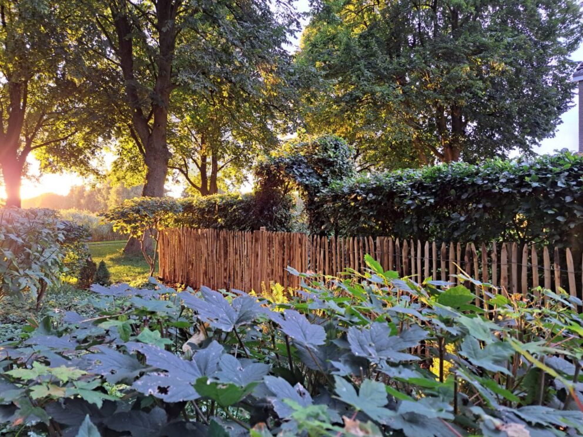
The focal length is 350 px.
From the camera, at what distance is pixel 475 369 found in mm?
787

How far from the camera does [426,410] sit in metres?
0.53

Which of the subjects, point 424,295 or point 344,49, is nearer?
point 424,295

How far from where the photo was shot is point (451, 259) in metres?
3.60

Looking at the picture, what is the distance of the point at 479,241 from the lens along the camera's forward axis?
3.91 m

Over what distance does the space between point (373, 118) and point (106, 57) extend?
37.9ft

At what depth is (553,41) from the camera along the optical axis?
17.8 meters

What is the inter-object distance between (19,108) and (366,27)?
17729 millimetres

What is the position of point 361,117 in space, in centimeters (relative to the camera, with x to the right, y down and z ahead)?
(360, -521, 1788)

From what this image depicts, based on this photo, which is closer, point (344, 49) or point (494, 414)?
point (494, 414)

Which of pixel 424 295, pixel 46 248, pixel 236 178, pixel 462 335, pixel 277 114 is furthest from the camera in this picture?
pixel 236 178

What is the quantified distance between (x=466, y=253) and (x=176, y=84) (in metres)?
12.6

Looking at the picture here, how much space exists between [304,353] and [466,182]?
363 cm

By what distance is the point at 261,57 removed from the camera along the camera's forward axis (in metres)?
12.3

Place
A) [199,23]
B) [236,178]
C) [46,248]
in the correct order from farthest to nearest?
[236,178], [199,23], [46,248]

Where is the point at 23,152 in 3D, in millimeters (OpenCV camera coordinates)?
(-13360, -3292, 17234)

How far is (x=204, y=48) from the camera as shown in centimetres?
1187

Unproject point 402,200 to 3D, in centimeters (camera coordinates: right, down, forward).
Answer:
(142, -23, 443)

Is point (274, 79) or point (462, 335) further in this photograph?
point (274, 79)

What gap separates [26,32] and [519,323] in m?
14.8

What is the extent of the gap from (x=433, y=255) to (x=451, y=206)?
0.74 m

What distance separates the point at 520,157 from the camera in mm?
3896

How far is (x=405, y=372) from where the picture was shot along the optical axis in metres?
0.68
